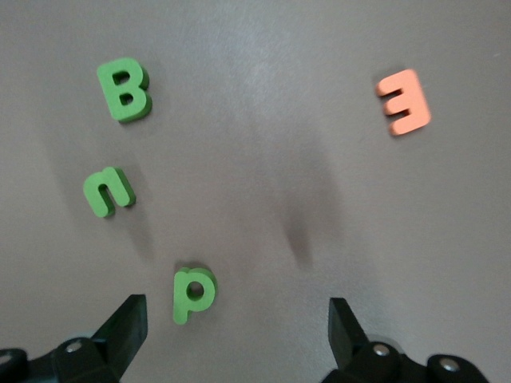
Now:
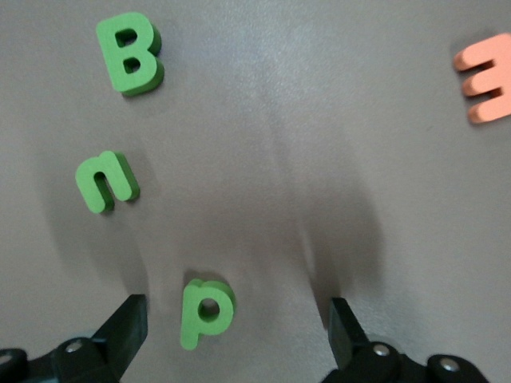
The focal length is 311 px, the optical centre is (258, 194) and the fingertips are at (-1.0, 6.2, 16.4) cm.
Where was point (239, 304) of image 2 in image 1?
[220, 284]
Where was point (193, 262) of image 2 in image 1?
[181, 253]
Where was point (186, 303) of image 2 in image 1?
[176, 286]
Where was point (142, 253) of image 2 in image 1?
[139, 248]
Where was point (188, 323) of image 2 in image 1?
[178, 302]
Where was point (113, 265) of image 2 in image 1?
[115, 259]
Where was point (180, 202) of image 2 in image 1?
[169, 205]
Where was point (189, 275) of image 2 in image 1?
[178, 265]
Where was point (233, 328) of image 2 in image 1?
[216, 305]
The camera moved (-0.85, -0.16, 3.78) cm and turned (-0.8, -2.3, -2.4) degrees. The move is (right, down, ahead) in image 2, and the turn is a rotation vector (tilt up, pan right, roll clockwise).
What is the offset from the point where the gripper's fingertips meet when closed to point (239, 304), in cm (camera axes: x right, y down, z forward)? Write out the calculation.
Same point in image 1: (220, 284)
Lens distortion: small
With the camera's turn undone = (220, 284) rotated by (0.8, 2.3, 2.4) degrees = (229, 278)
Disparity in y = 278 - 304 = -26 px
Pixels from centre = 278 - 194 = 84 px
Depth = (focal length * move down - pixels from centre * move ahead) / disparity = (311 * (-0.16) - 84 * 3.78) / (-26) = (-49.76 - 317.52) / (-26) = -367.28 / (-26) = 14.1 cm
Right of the camera = (x - centre x) * depth / focal length = (239 - 258) * 14.1 / 311 = -0.9 cm
Down from the camera = (y - centre y) * depth / focal length = (304 - 194) * 14.1 / 311 = 5.0 cm
Offset = (right, down, depth) - fingertips = (-0.9, 5.0, 14.1) - (-1.0, 6.2, 16.4) = (0.1, -1.2, -2.3) cm
Between the fingers? maybe
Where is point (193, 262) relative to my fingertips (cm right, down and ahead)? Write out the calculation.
Same point in image 1: (181, 253)
Lens distortion: small
With the camera's turn undone = (181, 253) rotated by (0.8, 2.3, 2.4) degrees = (192, 245)
Disparity in y = 245 - 262 = -17 px
Pixels from centre = 245 - 194 = 51 px
Depth = (focal length * move down - pixels from centre * move ahead) / disparity = (311 * (-0.16) - 51 * 3.78) / (-17) = (-49.76 - 192.78) / (-17) = -242.54 / (-17) = 14.3 cm
Right of the camera = (x - centre x) * depth / focal length = (193 - 258) * 14.3 / 311 = -3.0 cm
Down from the camera = (y - centre y) * depth / focal length = (262 - 194) * 14.3 / 311 = 3.1 cm
Offset = (right, down, depth) - fingertips = (-3.0, 3.1, 14.3) - (-1.0, 6.2, 16.4) = (-2.0, -3.1, -2.1) cm
Between the fingers? no
